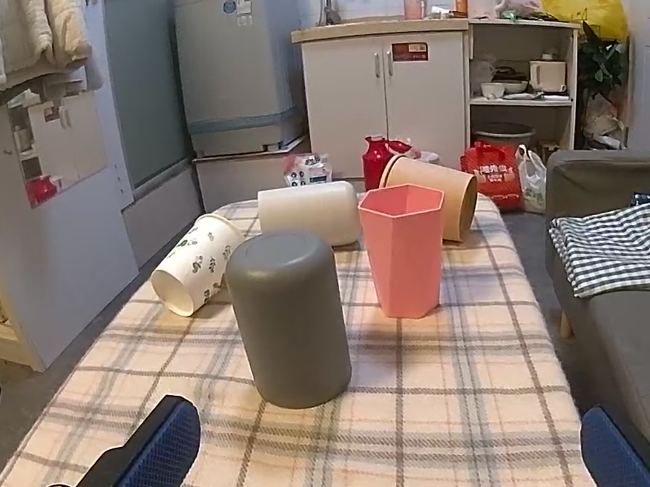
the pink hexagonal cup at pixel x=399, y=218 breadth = 57 mm
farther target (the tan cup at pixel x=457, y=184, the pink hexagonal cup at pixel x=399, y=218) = the tan cup
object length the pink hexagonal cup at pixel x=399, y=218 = 110 mm
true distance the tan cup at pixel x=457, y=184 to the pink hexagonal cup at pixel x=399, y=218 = 153 mm
